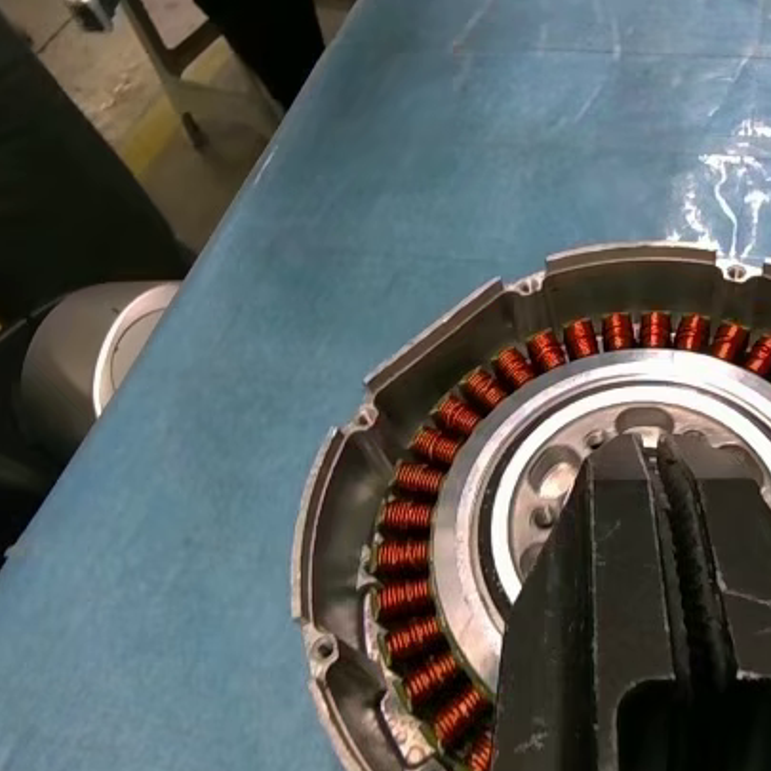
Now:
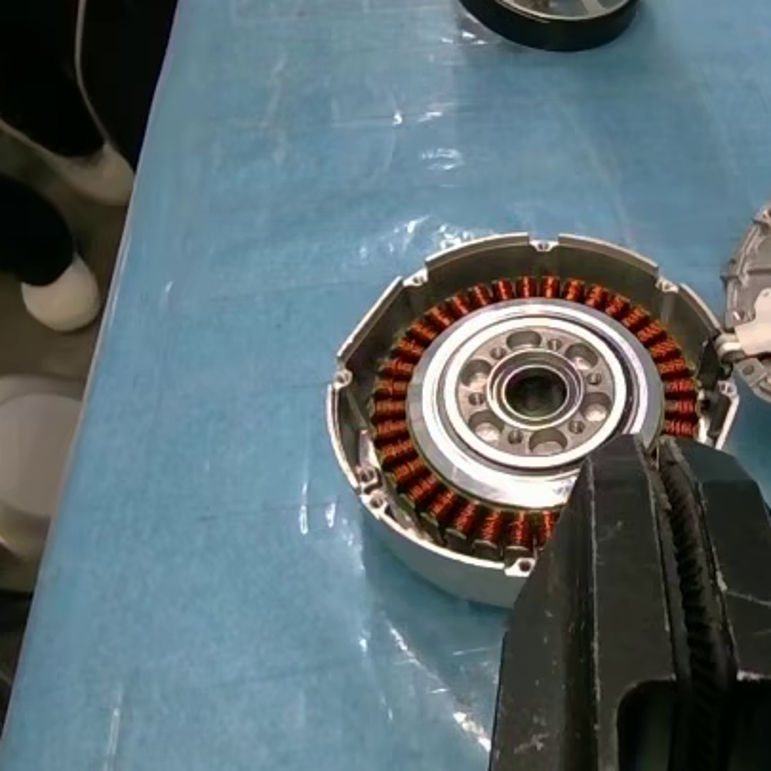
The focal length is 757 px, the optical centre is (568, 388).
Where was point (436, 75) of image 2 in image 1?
[683, 6]
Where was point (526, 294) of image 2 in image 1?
[688, 344]
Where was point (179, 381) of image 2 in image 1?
[238, 346]
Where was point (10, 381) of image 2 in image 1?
[168, 288]
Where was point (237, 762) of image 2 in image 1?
out of view
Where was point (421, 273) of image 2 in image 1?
[537, 276]
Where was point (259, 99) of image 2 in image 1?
[460, 13]
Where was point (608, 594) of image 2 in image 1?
on the gripper
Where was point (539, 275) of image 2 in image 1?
[719, 317]
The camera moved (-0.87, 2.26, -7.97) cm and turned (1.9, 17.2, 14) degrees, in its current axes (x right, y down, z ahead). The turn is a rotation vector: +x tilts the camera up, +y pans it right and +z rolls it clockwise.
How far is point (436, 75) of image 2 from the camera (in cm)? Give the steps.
Same point in image 1: (683, 6)
Lens distortion: small
Corrected for the turn = (683, 6) rotated by (-1.9, -17.2, -14) degrees = (363, 42)
Shift in x = 363 - 436 = -73 px
Pixels from centre = 363 - 568 = -205 px
Depth = (focal length * move right - pixels from centre * move ahead) / shift = (757 * (-0.87) - (-205) * (-7.97)) / (-73) = (-658.59 - 1633.85) / (-73) = -2292.44 / (-73) = 31.4 cm
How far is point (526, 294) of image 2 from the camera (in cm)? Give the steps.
Same point in image 1: (688, 344)
Lens distortion: small
Corrected for the turn = (688, 344) rotated by (-1.9, -17.2, -14) degrees = (450, 369)
Shift in x = 450 - 526 = -76 px
Pixels from centre = 450 - 568 = -118 px
Depth = (focal length * move right - pixels from centre * move ahead) / shift = (757 * (-0.87) - (-118) * (-7.97)) / (-76) = (-658.59 - 940.46) / (-76) = -1599.05 / (-76) = 21.0 cm
